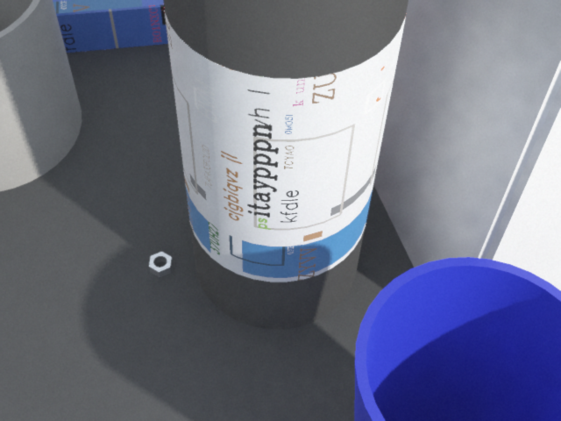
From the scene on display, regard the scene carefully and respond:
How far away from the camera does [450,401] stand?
288 mm

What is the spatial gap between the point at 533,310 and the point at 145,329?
172 millimetres

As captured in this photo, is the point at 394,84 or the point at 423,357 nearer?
the point at 423,357

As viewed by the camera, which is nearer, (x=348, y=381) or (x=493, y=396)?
(x=493, y=396)

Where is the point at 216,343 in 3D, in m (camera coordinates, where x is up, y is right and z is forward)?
(-0.058, -0.028, 0.334)

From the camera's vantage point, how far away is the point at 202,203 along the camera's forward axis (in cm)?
28.7

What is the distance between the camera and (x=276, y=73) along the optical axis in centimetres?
21.6

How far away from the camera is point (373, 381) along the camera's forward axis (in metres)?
0.253

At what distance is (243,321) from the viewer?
1.110 feet

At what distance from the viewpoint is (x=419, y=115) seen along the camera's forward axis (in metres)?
0.313

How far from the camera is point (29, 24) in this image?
329mm

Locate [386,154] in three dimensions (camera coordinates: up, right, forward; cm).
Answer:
(2.6, 5.0, 36.1)

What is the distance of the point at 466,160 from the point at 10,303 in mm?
207

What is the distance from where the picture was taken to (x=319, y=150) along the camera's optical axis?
24.5 centimetres

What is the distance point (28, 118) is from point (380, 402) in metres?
0.206

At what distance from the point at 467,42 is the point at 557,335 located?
0.101m

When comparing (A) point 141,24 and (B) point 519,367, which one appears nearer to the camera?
(B) point 519,367
